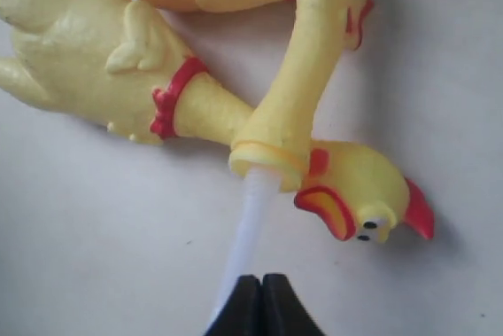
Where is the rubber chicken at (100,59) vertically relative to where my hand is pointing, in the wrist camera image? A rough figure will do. up: 6 cm
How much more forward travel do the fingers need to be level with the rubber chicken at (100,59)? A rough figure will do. 16 cm
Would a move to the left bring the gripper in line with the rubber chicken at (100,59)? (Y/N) Y
